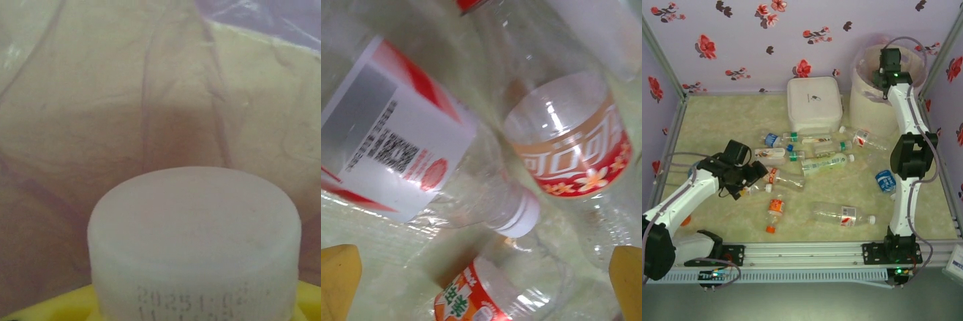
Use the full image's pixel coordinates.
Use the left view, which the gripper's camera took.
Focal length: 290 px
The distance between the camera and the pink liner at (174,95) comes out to 5.4 inches.
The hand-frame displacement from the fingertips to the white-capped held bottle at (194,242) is 0.0 inches to the left, 1.4 inches up and 0.9 inches back.
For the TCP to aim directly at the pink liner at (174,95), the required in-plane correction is 0.4 inches to the left and 1.9 inches up.
